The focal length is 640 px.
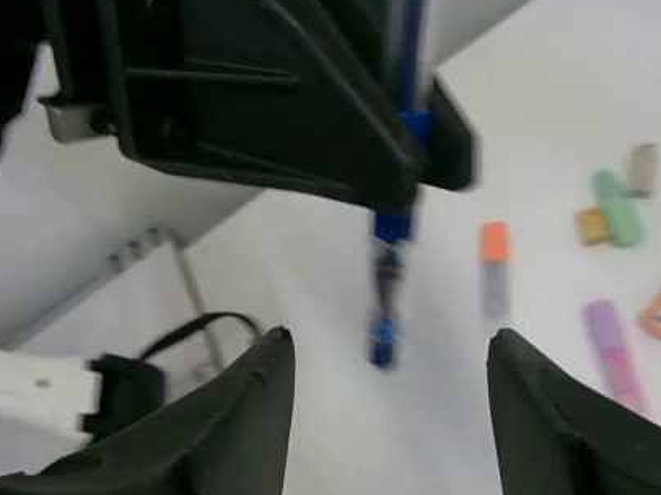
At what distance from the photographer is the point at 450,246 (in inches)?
24.30

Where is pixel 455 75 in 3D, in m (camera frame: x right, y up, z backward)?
(0.147, 0.203, -0.745)

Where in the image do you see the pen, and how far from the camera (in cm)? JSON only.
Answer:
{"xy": [409, 13], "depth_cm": 12.4}

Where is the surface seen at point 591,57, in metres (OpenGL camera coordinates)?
(0.281, 0.205, -0.662)

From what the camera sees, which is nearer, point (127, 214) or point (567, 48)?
point (567, 48)

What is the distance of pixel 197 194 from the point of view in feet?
2.820

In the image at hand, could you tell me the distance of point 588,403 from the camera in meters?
0.094

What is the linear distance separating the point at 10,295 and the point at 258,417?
2.813ft

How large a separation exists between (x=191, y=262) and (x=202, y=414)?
69.6 centimetres

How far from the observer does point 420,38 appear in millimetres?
125

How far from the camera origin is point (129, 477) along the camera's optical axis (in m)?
0.070

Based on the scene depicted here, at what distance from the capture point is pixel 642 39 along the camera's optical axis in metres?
0.643

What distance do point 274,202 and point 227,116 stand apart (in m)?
0.611

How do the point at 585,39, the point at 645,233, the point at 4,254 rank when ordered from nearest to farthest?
the point at 645,233, the point at 585,39, the point at 4,254

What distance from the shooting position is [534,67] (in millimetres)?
693

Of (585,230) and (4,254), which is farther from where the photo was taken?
(4,254)

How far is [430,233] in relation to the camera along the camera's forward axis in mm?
636

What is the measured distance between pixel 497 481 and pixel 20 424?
41.9 centimetres
